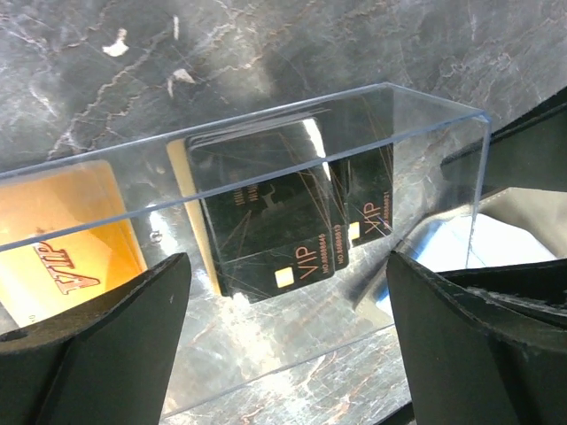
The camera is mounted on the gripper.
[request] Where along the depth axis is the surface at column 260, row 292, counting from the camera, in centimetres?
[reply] 19.1 centimetres
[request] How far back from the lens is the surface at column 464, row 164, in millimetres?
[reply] 192 millimetres
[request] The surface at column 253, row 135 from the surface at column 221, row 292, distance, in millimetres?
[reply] 77 millimetres
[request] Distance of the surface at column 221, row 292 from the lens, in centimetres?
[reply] 18.6 centimetres
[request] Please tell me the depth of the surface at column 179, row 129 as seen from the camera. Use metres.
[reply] 0.163 metres
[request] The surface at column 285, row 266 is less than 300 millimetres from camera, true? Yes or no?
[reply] yes
